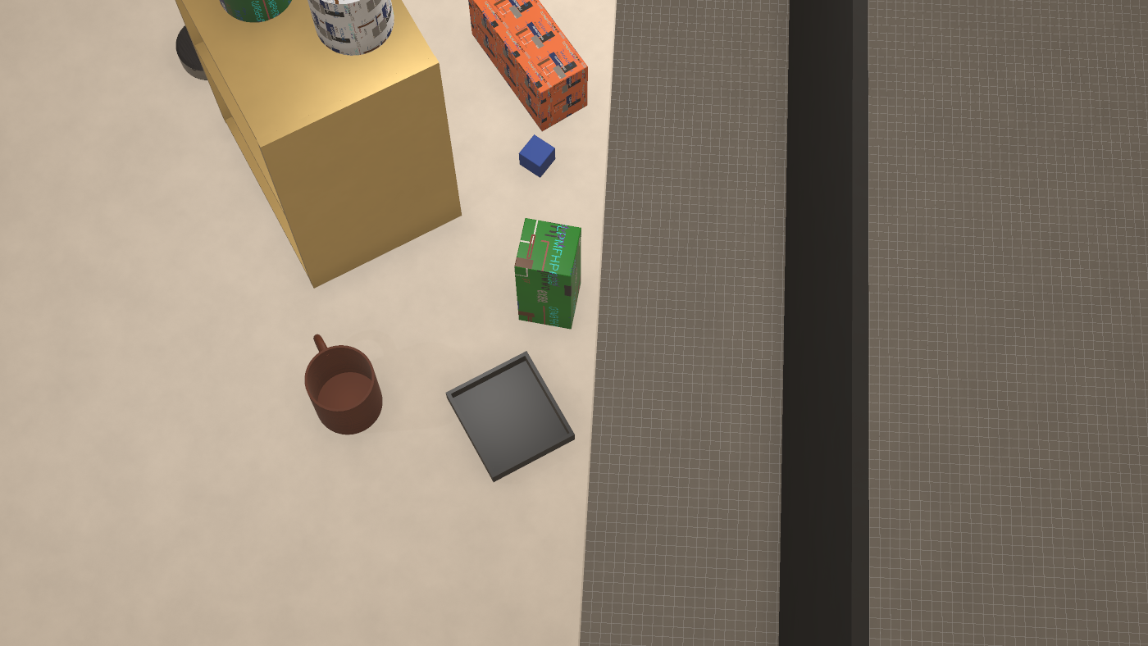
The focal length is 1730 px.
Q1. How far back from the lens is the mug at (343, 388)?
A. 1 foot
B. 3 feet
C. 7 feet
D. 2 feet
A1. C

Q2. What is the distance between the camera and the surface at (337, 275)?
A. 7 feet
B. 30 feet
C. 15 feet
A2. A

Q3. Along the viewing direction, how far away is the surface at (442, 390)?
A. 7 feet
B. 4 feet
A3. A

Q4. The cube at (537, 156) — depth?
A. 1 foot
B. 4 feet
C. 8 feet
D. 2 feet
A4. C

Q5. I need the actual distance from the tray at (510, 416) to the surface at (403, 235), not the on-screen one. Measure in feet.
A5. 1 foot

